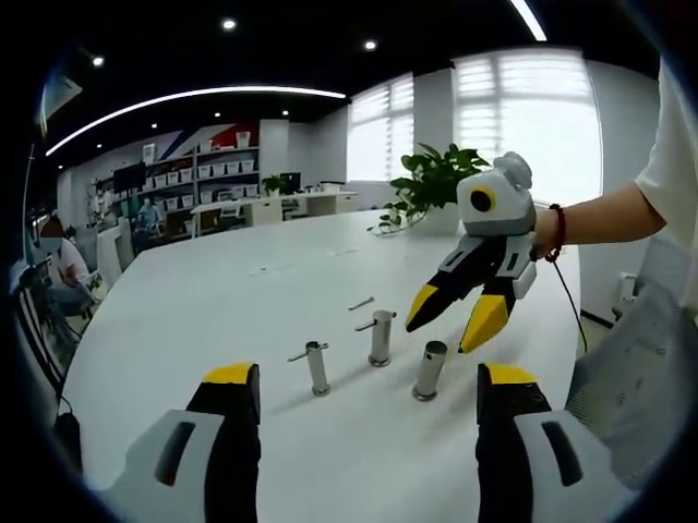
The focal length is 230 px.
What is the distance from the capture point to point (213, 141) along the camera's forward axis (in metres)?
3.871

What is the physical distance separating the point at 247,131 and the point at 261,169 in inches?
42.38

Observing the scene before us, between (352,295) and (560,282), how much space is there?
1.760ft

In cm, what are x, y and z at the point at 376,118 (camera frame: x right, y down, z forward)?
(21.6, -260.9, 349.3)

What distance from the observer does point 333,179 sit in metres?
4.872

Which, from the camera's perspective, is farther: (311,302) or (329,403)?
(311,302)

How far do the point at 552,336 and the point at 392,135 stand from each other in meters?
3.786

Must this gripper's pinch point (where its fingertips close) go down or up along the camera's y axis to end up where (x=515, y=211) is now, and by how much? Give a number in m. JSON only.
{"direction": "up", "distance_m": 0.107}

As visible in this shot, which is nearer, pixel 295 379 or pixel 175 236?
pixel 295 379

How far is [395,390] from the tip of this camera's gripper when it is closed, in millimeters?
121

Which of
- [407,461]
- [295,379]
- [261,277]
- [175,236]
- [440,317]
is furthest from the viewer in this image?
[175,236]

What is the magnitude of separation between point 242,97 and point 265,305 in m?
5.517

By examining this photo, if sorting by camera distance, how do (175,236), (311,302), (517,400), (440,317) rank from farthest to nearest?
1. (175,236)
2. (311,302)
3. (440,317)
4. (517,400)

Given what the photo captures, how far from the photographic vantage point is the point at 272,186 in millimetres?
3163

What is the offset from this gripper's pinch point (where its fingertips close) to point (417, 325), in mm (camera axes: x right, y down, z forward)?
(43, -5, 82)

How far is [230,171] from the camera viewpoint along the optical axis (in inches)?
163.87

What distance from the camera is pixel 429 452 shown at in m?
0.139

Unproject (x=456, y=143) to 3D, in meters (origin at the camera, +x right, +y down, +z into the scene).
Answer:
(1.141, -1.518, 2.419)

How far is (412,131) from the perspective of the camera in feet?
9.634

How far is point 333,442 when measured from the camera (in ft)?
0.496

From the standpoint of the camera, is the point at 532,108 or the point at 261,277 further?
the point at 532,108

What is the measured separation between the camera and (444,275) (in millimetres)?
210

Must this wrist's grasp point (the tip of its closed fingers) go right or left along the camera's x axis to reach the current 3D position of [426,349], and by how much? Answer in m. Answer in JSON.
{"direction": "right", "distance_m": 0.049}

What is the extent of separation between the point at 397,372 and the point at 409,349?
0.044 meters

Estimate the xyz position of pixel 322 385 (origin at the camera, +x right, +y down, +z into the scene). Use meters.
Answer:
(-0.041, 0.116, 0.199)

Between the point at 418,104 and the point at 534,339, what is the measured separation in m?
3.453

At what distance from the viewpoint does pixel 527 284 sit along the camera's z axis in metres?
0.157
